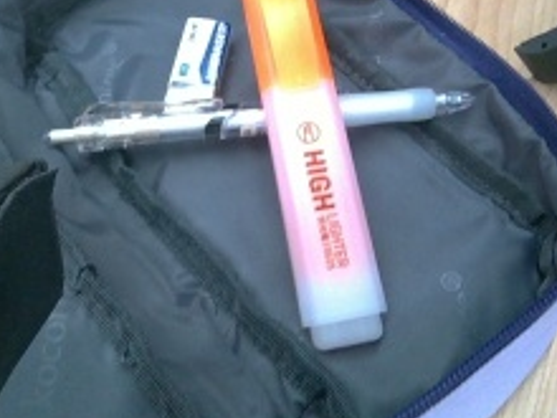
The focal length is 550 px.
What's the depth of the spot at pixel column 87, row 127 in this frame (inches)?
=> 7.2
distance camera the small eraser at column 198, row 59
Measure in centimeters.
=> 20.2
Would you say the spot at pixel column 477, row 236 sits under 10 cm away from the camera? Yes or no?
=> No.
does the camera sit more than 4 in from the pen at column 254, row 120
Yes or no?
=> Yes.
